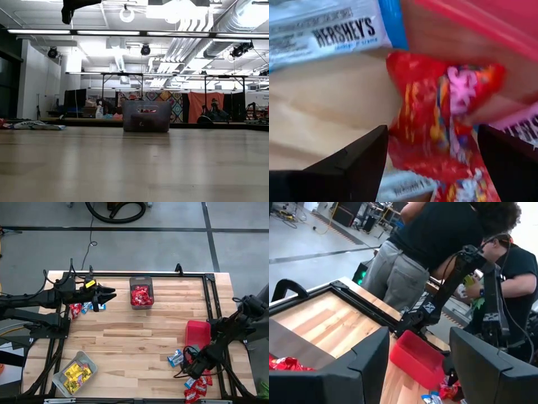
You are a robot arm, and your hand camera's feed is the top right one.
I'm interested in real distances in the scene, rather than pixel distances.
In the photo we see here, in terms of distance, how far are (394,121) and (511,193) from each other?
0.065 metres

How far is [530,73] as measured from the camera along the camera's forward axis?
98 millimetres

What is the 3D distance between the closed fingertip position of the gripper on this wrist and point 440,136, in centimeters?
1.1

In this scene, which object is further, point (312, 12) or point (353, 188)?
point (312, 12)

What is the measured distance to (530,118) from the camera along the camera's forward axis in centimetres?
10.4

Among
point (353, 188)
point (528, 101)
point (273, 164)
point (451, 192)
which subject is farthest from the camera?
point (273, 164)

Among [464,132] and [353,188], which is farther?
[464,132]

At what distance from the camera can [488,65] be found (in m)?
0.095

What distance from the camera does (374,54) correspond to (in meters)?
0.105

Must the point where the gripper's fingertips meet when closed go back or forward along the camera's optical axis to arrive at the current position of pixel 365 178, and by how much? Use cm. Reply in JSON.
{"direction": "back", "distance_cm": 3.4}

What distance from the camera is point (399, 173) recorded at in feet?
0.444

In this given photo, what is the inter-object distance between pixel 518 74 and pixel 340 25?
98 mm

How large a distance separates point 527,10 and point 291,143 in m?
0.177

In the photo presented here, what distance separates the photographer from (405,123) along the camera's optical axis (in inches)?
3.93

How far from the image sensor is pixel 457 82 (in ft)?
0.298

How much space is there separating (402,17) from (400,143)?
0.216ft

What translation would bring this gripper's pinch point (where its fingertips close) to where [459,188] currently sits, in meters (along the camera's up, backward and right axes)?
(-0.044, -0.020, 0.021)

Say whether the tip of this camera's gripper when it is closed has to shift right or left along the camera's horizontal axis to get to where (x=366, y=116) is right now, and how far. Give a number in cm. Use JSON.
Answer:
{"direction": "left", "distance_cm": 4.4}

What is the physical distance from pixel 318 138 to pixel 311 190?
10.5 cm

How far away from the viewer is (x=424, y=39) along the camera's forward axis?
0.319 ft

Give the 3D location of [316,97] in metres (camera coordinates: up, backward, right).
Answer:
(0.002, -0.123, -0.056)

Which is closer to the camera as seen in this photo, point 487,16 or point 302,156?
point 487,16

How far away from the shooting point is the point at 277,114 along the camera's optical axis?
0.134m

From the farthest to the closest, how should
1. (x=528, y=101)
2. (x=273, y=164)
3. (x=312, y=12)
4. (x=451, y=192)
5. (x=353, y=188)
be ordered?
(x=273, y=164)
(x=451, y=192)
(x=528, y=101)
(x=312, y=12)
(x=353, y=188)

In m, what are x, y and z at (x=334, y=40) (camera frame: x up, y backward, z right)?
(0.030, -0.092, -0.034)

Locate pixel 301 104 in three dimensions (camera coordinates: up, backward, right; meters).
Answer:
(-0.002, -0.128, -0.068)

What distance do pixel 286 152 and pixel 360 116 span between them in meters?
0.075
